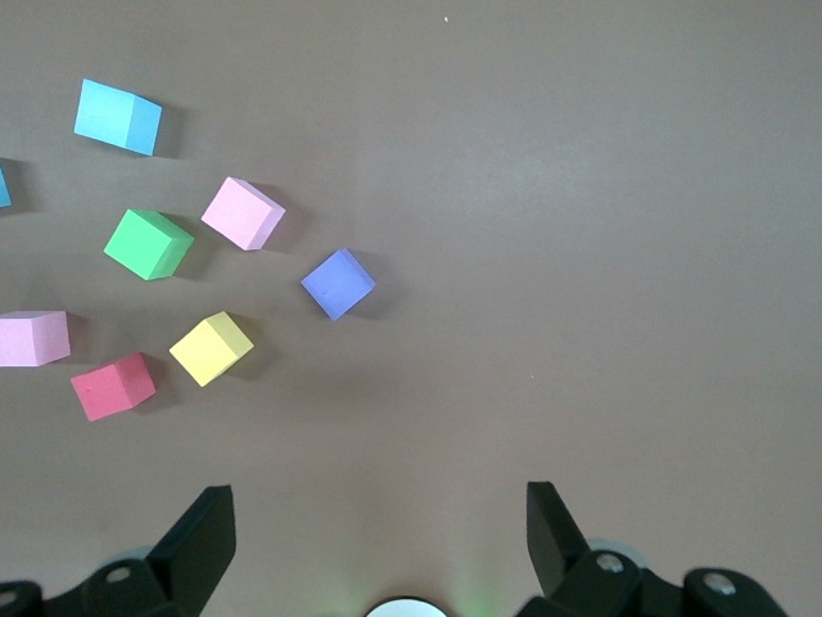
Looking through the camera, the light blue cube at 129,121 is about 55.3 centimeters away.
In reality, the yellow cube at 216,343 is 7.9 centimeters wide.
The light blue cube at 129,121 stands 6.1 centimeters high.
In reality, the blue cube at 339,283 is 6.4 centimeters wide.
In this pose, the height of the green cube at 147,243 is 6.5 centimeters.
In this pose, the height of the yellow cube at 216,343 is 6.3 centimeters.
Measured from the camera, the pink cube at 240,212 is 56.7 centimeters away.
